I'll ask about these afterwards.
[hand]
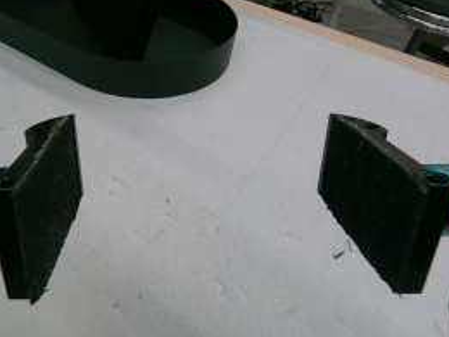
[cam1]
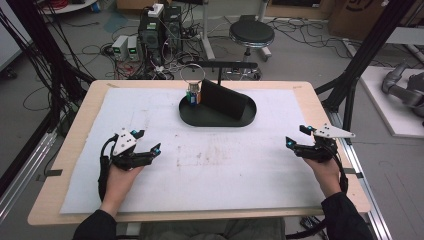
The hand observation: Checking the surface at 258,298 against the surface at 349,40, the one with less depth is the surface at 258,298.
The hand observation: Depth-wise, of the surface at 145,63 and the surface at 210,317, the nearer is the surface at 210,317.
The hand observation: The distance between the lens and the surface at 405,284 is 0.088 m.
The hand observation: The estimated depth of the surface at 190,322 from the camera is 0.162 m.
